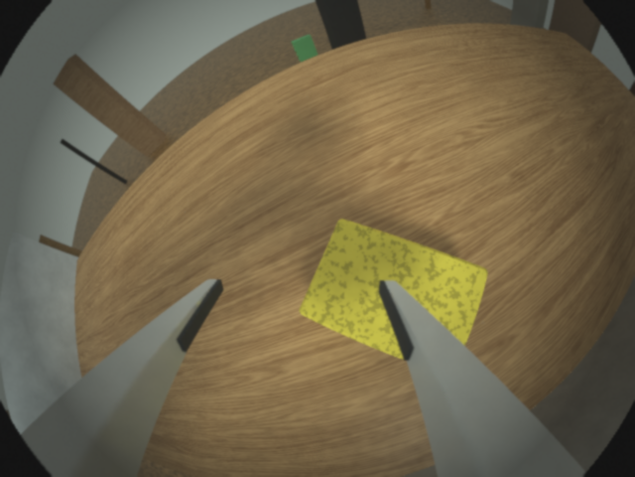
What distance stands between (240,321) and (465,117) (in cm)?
30.5

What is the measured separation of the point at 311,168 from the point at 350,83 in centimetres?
14.3

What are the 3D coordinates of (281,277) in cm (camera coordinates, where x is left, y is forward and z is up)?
(3.0, 18.1, -3.3)

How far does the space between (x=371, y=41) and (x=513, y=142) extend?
0.948 ft

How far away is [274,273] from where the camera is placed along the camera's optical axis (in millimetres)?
184

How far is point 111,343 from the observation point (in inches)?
9.26

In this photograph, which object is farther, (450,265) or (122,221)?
(122,221)

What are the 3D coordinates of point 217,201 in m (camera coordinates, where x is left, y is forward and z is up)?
(0.114, 0.233, 0.042)

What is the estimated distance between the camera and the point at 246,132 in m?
0.259

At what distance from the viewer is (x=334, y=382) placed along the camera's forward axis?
142 mm

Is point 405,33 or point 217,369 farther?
point 405,33

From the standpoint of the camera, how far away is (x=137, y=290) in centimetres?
24.0

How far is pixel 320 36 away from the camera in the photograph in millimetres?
1536

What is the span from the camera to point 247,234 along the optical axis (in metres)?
0.205

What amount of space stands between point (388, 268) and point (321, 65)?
32.5cm

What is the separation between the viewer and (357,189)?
186 mm

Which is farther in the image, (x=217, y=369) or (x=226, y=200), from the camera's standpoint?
(x=226, y=200)
